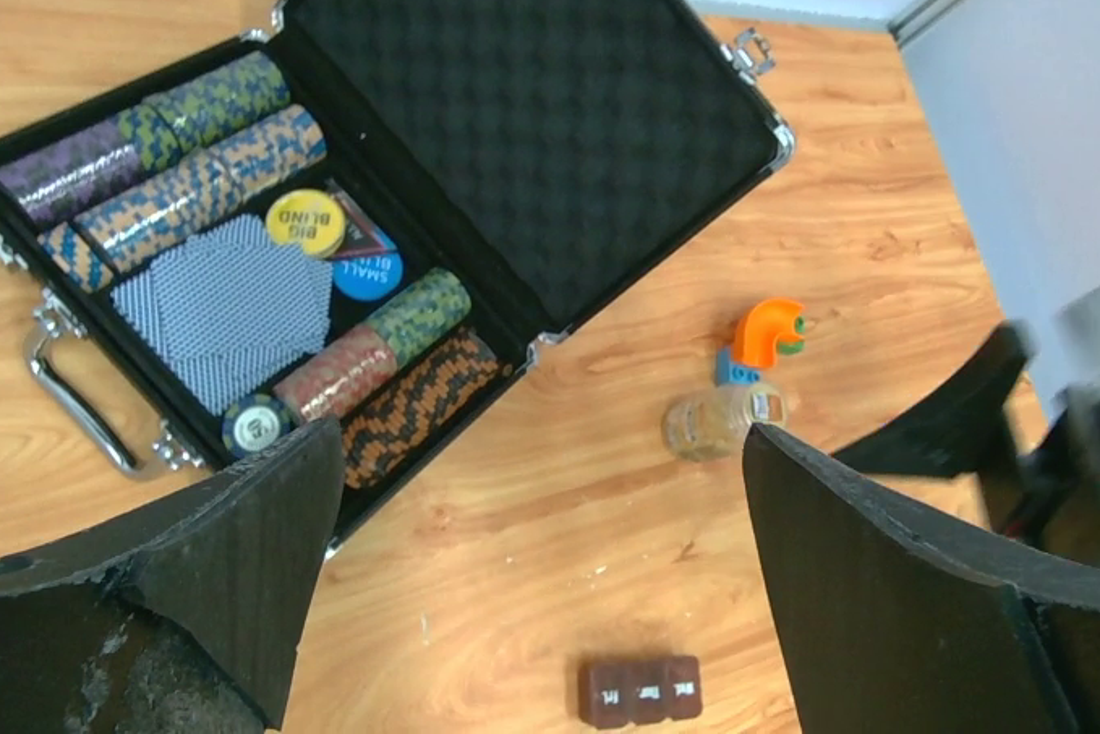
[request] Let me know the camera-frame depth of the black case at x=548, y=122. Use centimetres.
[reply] Around 44 cm
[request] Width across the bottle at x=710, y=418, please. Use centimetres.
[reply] Around 5 cm
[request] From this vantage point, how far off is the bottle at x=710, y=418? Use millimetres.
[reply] Around 505 mm
